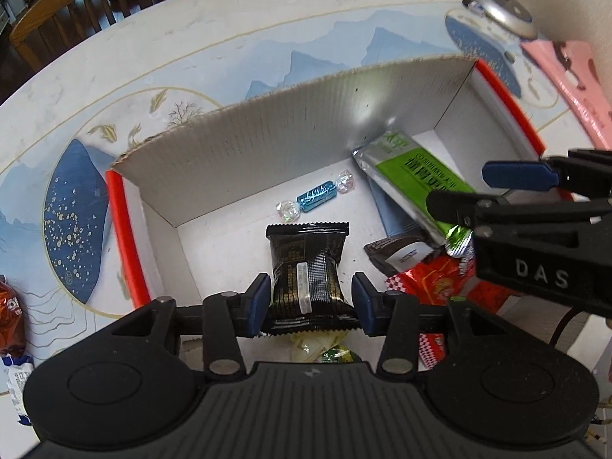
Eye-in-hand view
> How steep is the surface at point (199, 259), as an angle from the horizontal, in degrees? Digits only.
1
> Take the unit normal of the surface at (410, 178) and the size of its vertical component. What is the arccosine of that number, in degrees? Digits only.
19
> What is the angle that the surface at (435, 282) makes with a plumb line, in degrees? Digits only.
75
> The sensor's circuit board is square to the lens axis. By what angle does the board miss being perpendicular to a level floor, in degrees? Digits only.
74
